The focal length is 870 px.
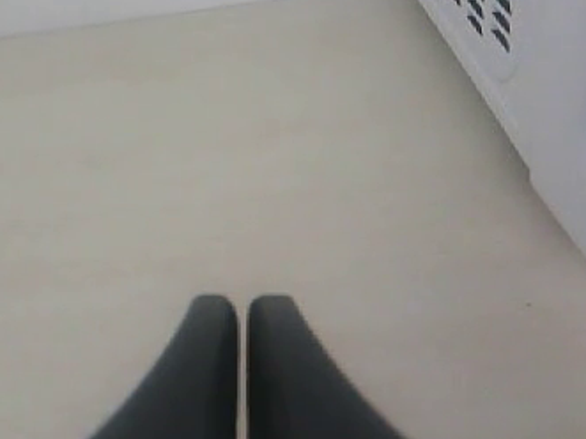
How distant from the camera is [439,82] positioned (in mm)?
532

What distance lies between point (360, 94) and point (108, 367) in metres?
0.242

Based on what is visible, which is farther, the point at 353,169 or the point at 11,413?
the point at 353,169

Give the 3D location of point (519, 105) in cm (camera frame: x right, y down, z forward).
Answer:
(11.3, -5.7, 44.1)

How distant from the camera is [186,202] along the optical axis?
1.500ft

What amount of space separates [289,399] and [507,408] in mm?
270

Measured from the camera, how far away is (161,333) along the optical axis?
0.383 metres

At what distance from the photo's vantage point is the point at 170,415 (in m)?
0.083

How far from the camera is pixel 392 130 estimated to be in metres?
0.495

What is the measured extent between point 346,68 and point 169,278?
0.214 meters

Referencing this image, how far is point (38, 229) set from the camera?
451 mm

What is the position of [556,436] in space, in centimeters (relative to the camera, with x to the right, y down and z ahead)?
(9.4, 7.7, 32.6)

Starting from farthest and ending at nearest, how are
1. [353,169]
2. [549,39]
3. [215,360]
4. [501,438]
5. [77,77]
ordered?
[77,77] → [353,169] → [549,39] → [501,438] → [215,360]

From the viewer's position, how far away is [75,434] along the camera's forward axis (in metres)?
0.344

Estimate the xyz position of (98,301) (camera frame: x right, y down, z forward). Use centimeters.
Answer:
(-9.0, 3.8, 40.3)

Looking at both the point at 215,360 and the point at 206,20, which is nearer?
the point at 215,360

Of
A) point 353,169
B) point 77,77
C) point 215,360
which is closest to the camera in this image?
point 215,360

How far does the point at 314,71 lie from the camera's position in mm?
559

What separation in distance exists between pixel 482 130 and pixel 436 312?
145mm

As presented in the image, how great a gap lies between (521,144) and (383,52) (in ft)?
0.497

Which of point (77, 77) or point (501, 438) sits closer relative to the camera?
point (501, 438)

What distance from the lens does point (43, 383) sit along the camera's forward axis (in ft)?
1.203

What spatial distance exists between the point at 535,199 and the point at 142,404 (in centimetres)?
37.5
